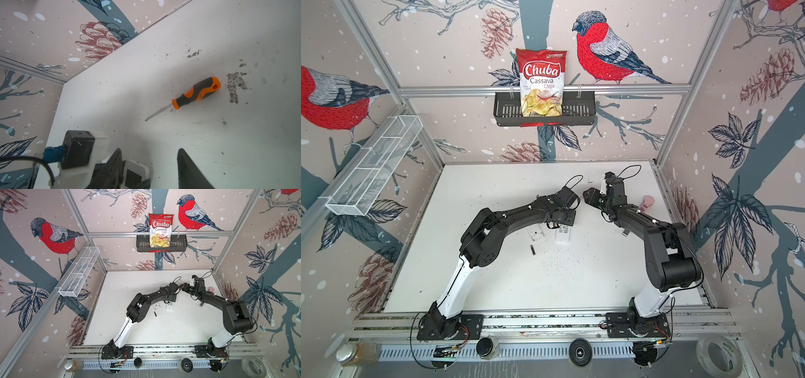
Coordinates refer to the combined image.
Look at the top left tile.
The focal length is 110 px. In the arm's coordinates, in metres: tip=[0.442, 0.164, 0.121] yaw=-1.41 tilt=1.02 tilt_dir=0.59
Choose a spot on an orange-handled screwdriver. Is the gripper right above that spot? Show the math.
Orange-handled screwdriver: pixel (195, 93)
Spot straight below the gripper: (185, 148)
Offset right in the picture ≈ 0.035 m
Offset up in the picture ≈ 0.075 m
Picture right, in the arm's axes = (cos(yaw), sin(yaw)) = (cos(-1.41), sin(-1.41)) = (0.160, -0.987)
Picture up, in the arm's axes = (-sin(yaw), cos(yaw)) = (0.987, 0.160)
Move = offset right · picture right + offset up · picture up = 0.035 · (0.160, -0.987) + 0.075 · (0.987, 0.160) = (0.080, -0.023) m
Target = tip + move = (0.442, 0.164) + (0.080, -0.023) = (0.522, 0.141) m
Distance to move = √(0.080² + (-0.023)²) = 0.083 m
Lined up (within 0.02 m)? 0.083 ≥ 0.02, so no
